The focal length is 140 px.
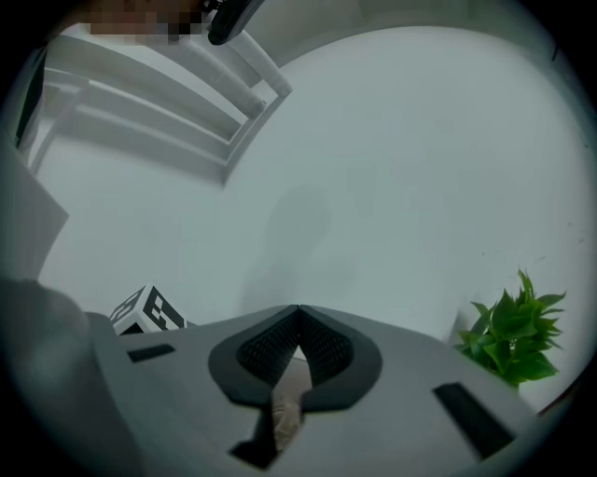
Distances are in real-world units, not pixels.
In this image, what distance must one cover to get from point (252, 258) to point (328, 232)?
33.7 cm

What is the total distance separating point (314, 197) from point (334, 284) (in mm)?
283

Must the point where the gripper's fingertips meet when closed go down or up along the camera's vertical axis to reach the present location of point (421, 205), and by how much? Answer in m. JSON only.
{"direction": "up", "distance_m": 0.135}

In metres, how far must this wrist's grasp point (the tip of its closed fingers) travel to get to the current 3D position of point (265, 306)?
0.482

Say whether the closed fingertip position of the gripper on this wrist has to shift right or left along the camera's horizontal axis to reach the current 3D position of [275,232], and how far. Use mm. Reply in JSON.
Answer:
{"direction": "left", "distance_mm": 78}

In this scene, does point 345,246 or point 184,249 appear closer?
point 345,246

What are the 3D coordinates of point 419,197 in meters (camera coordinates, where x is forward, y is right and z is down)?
(0.299, 0.320, -0.106)

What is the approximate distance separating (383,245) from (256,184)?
0.552 m

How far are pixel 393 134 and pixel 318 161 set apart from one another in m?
0.262

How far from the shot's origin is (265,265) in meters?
0.530

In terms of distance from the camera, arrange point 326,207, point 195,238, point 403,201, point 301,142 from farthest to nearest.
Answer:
1. point 195,238
2. point 301,142
3. point 326,207
4. point 403,201

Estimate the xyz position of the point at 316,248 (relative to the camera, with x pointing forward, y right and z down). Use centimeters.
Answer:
(43.4, 5.7, 3.6)

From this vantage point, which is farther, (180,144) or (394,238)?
(180,144)

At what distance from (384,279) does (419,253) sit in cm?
11.2

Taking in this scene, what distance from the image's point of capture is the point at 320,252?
426 millimetres

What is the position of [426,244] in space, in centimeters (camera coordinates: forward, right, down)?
(28.4, 32.5, 2.0)

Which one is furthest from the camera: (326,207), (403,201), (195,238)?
(195,238)

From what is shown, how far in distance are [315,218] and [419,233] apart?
29.8cm

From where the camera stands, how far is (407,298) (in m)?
0.294

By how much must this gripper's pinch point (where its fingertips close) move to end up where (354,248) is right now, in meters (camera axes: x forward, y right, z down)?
(0.271, 0.165, -0.021)

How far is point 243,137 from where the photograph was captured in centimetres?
70.6

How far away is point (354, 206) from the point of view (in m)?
0.385

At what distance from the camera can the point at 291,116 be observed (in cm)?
53.9

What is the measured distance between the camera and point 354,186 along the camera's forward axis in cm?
39.0

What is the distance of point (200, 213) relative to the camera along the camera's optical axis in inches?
24.05

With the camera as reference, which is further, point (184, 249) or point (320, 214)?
point (184, 249)

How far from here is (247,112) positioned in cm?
64.1
